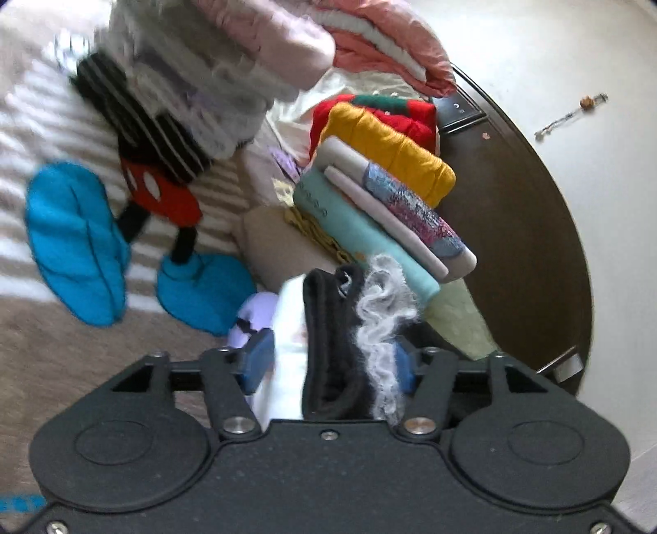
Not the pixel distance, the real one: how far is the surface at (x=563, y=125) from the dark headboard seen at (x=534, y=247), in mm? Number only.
469
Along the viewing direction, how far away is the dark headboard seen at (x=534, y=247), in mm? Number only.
664
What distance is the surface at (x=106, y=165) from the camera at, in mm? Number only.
188
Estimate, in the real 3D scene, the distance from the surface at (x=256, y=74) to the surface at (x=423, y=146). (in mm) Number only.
282
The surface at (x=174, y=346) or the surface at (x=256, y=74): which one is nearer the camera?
surface at (x=174, y=346)
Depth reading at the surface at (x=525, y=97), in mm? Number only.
770
